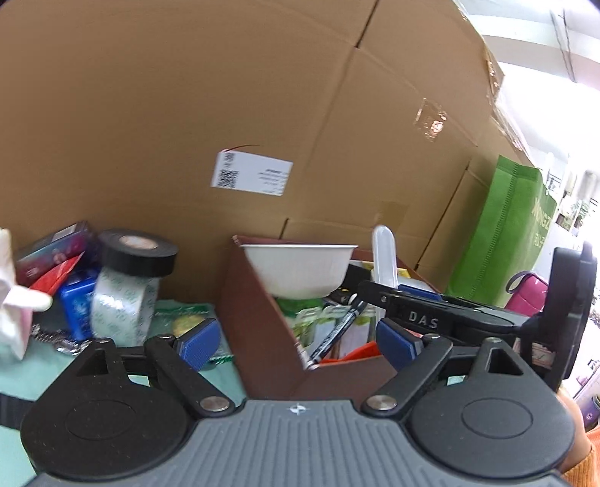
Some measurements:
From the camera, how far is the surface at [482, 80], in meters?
About 0.335 meters.

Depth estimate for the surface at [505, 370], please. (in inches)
About 2.8 inches.

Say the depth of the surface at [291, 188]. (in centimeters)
About 30.2 centimeters.

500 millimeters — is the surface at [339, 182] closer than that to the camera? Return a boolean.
True

